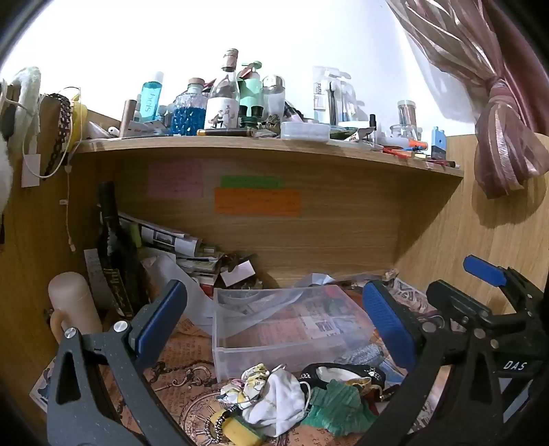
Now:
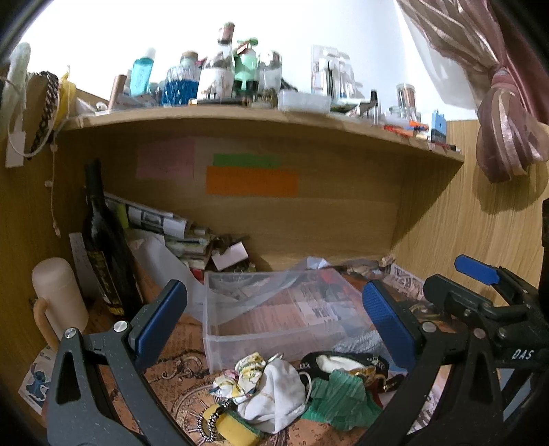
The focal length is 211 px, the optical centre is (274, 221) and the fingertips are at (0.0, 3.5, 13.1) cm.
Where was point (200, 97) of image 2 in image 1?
[208, 127]
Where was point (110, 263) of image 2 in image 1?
[124, 278]
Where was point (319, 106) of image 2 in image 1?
[319, 135]
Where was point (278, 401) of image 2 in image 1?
[280, 407]
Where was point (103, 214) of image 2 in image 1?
[118, 234]
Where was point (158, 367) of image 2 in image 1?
[168, 376]
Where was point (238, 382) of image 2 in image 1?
[244, 389]
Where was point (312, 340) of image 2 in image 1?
[314, 352]
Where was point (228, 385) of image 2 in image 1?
[234, 392]
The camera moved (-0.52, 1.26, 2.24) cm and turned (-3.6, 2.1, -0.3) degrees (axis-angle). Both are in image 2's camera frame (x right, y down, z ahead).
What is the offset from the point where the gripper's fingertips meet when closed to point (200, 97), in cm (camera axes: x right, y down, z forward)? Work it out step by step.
In image 1: (208, 127)
Lens distortion: too large to triangulate
Estimated depth ≈ 24.0 cm
Right of the camera ≈ -10.0 cm
Down from the camera ≈ -16.9 cm
From the fingertips = (right, down, depth) - fingertips = (-10.0, -16.9, 24.0) - (0.0, 3.5, 13.1) = (-10.0, -20.4, 10.9) cm
Between the fingers? no
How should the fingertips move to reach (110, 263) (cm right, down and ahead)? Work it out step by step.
In image 1: (124, 278)
Lens distortion: too large to triangulate
Estimated depth ≈ 23.2 cm
Right of the camera ≈ -23.6 cm
Down from the camera ≈ 6.1 cm
From the fingertips = (right, down, depth) - fingertips = (-23.6, 6.1, 23.2) - (0.0, 3.5, 13.1) = (-23.6, 2.6, 10.1) cm
Between the fingers? no
